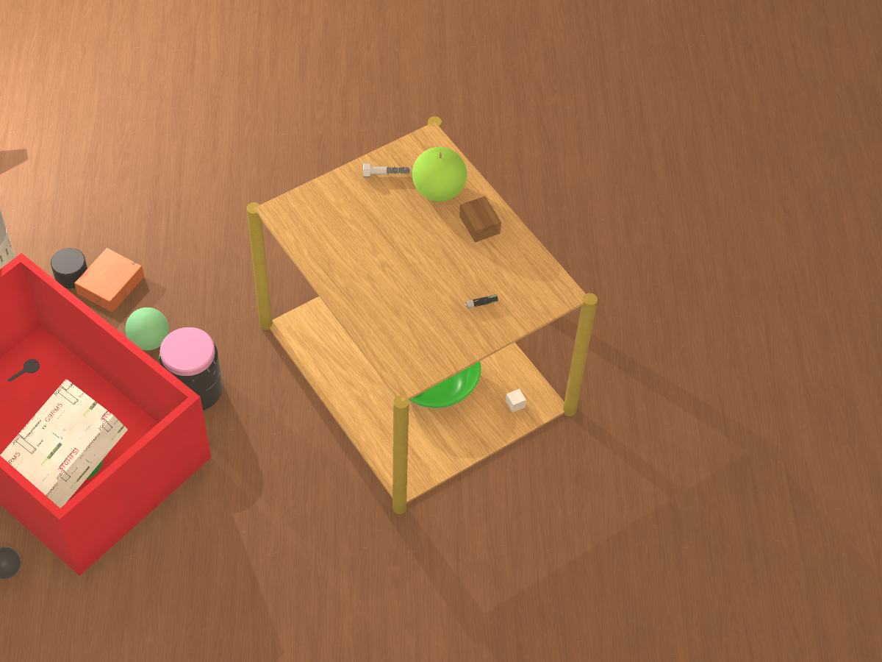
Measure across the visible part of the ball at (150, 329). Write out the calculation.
Actual size ~ 6.3 cm
Opposite edges: (130, 314), (163, 340)
Size in the image = sqrt((163 - 130)**2 + (340 - 314)**2) = 42 px
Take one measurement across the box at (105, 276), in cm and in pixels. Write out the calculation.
Actual size ~ 7.8 cm
Opposite edges: (91, 264), (127, 295)
Size in the image = sqrt((127 - 91)**2 + (295 - 264)**2) = 48 px
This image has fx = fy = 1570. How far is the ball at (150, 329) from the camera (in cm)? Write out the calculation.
Depth = focal length * actual size / size in the image = 1570 * 6.3 / 42 = 235.5 cm
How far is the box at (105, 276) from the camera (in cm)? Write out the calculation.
Depth = focal length * actual size / size in the image = 1570 * 7.8 / 48 = 255.1 cm
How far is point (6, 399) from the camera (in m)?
2.39
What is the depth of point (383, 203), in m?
2.26
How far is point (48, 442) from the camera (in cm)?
225.3
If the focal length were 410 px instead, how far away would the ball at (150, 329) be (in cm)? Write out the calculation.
Depth = focal length * actual size / size in the image = 410 * 6.3 / 42 = 61.5 cm
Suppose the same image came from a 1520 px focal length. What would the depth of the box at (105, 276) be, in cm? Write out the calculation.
Depth = focal length * actual size / size in the image = 1520 * 7.8 / 48 = 247.0 cm
